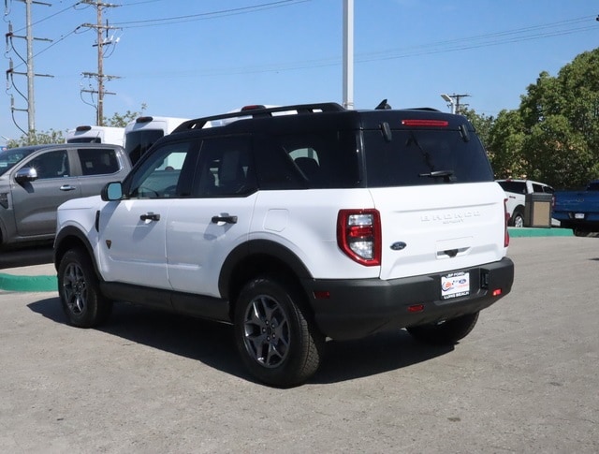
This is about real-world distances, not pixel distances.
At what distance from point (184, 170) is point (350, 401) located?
8.40ft

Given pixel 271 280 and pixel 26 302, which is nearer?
pixel 271 280

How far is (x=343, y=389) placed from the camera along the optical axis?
560 centimetres

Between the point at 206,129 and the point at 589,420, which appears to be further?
the point at 206,129

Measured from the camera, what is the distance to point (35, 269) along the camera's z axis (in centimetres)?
1195

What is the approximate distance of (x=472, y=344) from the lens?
7004mm

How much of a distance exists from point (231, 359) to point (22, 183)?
6.76m

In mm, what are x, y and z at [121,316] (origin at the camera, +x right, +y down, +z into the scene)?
(-2055, 1036, 8648)

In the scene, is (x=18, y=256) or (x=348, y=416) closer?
(x=348, y=416)

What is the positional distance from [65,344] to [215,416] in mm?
2804

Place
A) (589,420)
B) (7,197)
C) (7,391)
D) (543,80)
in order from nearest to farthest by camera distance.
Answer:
(589,420)
(7,391)
(7,197)
(543,80)

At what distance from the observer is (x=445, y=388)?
557 cm

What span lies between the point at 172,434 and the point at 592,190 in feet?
63.3

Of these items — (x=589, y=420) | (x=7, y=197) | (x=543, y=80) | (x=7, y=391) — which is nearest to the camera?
(x=589, y=420)

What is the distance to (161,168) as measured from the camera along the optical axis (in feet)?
23.9

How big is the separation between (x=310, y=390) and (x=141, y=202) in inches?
100

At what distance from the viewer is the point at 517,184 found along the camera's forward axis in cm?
2547

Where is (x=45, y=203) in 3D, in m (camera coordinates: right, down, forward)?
(-4.08, -0.38, 12.05)

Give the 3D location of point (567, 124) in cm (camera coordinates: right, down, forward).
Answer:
(1130, -430, 3162)

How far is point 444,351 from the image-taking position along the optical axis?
22.1 feet

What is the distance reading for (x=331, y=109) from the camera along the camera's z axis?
18.7 ft

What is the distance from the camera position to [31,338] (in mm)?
7574

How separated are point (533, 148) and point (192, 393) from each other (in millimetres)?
30050
